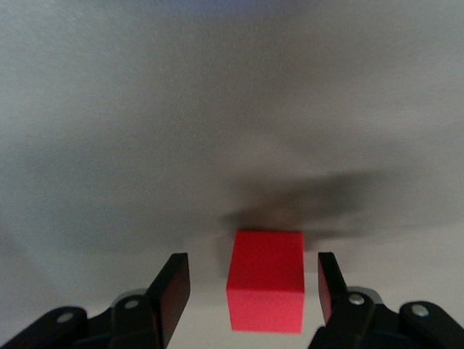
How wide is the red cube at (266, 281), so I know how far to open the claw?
I'd say 0.035 metres.
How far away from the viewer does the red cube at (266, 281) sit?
Depth: 0.150 metres.
